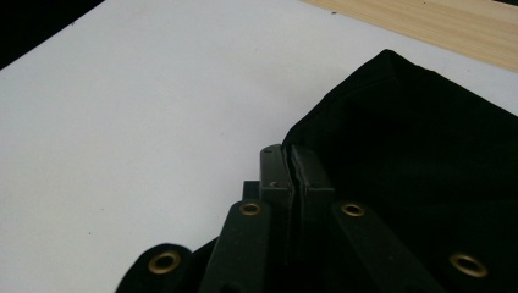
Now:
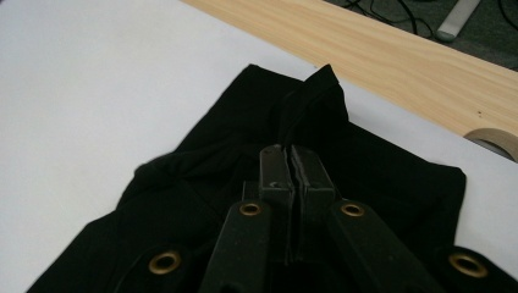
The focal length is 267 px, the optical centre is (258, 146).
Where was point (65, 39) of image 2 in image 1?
[181, 78]
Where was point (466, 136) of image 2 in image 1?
out of view
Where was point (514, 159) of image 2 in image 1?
out of view
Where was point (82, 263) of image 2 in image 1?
out of view
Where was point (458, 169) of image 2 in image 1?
out of view
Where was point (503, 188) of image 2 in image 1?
out of view
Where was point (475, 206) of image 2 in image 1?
out of view
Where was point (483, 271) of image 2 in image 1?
on the gripper
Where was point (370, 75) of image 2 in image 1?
out of view
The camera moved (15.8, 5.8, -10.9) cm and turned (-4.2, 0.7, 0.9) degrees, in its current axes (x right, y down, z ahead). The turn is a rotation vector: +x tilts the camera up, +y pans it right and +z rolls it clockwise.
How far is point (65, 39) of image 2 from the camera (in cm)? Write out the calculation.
Match in image 1: (181, 78)
Lens distortion: small
Corrected for the turn = (181, 78) rotated by (4.2, -0.7, -0.9) degrees = (174, 58)
Shift in x = 174 - 65 = 109 px
Pixels from centre = 174 - 258 = -84 px
Depth = (focal length * move right - pixels from centre * move ahead) / shift = (267 * 15.8 - (-84) * (-10.9)) / 109 = (4218.6 - 915.6) / 109 = 3303 / 109 = 30.3 cm
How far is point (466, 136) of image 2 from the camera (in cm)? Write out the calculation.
Match in image 1: out of view, so can't triangulate
Depth: about 20.6 cm
